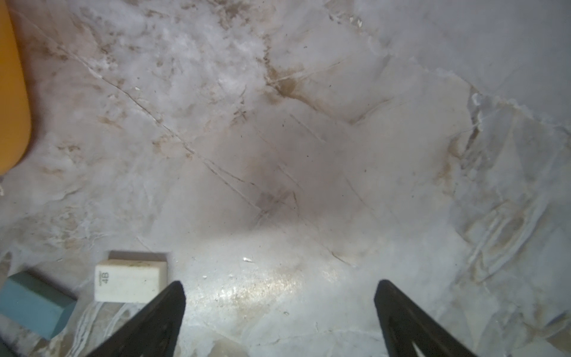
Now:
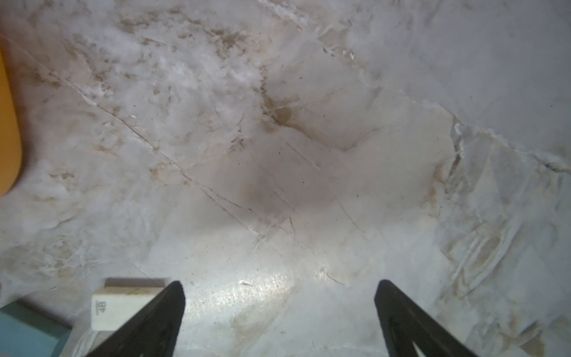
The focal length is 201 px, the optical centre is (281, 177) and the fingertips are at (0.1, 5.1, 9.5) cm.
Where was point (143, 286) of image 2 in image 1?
[145, 260]
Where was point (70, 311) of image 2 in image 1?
[76, 283]
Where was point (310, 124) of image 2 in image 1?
[315, 95]
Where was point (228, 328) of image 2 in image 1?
[230, 306]
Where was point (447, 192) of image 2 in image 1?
[464, 168]
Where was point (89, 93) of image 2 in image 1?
[94, 66]
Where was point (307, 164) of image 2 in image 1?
[311, 136]
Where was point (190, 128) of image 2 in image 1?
[193, 100]
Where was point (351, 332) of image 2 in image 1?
[358, 315]
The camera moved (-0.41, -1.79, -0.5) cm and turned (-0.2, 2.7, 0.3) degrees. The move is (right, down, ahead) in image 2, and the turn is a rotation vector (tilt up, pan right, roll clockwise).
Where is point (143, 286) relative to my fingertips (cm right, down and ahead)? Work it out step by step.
Same point in image 1: (145, 260)
Lens distortion: small
With the camera's turn undone = (145, 260) rotated by (0.2, -2.7, -0.3) degrees = (131, 263)
Disparity in y = 263 - 286 = -23 px
Pixels from centre = 263 - 177 = 86 px
Depth = (focal length * move down - pixels from centre * move ahead) / disparity = (201 * (-1.79) - 86 * (-0.5)) / (-23) = (-359.79 - (-43)) / (-23) = -316.79 / (-23) = 13.8 cm
Right of the camera: about -9.5 cm
Down from the camera: about 7.0 cm
Offset = (right, down, depth) - fingertips = (-9.5, 7.0, 13.8) - (0.1, 5.1, 9.5) = (-9.6, 1.9, 4.3) cm
Is that point where the fingertips would close? no
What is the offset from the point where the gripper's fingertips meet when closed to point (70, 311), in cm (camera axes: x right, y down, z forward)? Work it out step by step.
Same point in image 1: (76, 283)
Lens distortion: small
With the camera's turn undone = (76, 283) rotated by (0.2, -2.7, -0.3) degrees = (57, 289)
Disparity in y = 289 - 311 = -22 px
Pixels from centre = 289 - 177 = 112 px
Depth = (focal length * move down - pixels from centre * move ahead) / disparity = (201 * (-1.79) - 112 * (-0.5)) / (-22) = (-359.79 - (-56)) / (-22) = -303.79 / (-22) = 13.8 cm
Right of the camera: about -14.5 cm
Down from the camera: about 8.6 cm
Offset = (right, down, depth) - fingertips = (-14.5, 8.6, 13.8) - (0.1, 5.1, 9.5) = (-14.6, 3.5, 4.3) cm
Is that point where the fingertips would close? no
